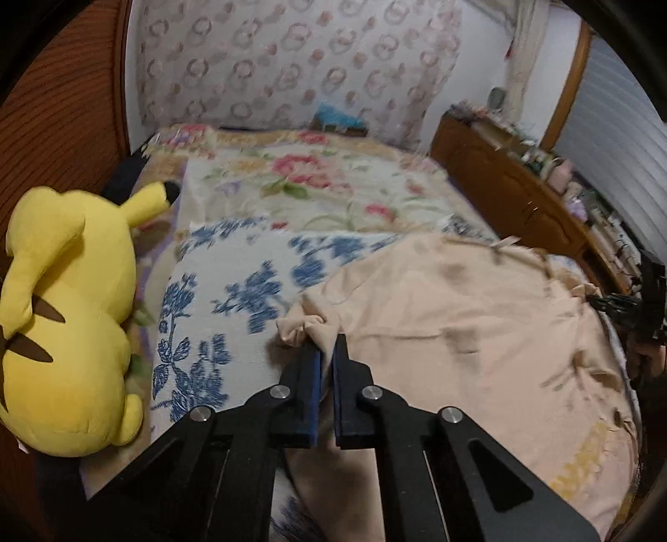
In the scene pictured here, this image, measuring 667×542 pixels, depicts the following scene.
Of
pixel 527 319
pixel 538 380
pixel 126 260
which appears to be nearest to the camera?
pixel 538 380

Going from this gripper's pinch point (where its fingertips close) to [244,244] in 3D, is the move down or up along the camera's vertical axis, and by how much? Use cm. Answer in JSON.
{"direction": "up", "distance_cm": 6.1}

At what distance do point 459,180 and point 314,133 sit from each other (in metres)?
1.166

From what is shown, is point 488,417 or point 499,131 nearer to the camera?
point 488,417

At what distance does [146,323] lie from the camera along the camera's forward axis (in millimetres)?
349

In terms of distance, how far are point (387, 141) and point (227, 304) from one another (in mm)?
2010

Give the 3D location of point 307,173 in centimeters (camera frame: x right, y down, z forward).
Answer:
(-6.9, -36.4, 82.3)

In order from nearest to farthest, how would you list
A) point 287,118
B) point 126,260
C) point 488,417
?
point 488,417 → point 126,260 → point 287,118

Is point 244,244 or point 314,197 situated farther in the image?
point 314,197

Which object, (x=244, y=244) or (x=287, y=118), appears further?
(x=287, y=118)

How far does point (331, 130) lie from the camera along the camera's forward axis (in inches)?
57.20

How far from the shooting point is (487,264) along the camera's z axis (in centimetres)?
23.2

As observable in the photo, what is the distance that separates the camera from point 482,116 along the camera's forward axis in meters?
1.263

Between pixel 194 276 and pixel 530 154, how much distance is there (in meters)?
1.978

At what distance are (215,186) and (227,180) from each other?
5.5 centimetres

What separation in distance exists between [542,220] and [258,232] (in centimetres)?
150.5

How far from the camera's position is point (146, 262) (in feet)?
1.341

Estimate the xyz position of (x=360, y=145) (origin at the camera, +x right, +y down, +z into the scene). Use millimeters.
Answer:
(160, -645, 1105)

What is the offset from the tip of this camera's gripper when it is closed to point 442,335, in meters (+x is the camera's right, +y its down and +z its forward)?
(0.078, 0.002, 0.029)

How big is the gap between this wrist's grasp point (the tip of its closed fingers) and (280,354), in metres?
0.026

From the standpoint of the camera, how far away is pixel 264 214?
623 mm

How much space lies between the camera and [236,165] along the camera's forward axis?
781mm

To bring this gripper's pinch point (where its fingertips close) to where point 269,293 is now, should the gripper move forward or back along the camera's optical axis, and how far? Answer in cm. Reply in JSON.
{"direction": "forward", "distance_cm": 3.0}

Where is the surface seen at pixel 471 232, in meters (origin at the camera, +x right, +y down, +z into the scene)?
(0.498, -0.165, 0.784)

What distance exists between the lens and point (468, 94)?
1.469 metres

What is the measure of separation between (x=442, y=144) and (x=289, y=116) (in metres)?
1.217

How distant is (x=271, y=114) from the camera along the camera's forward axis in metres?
1.473
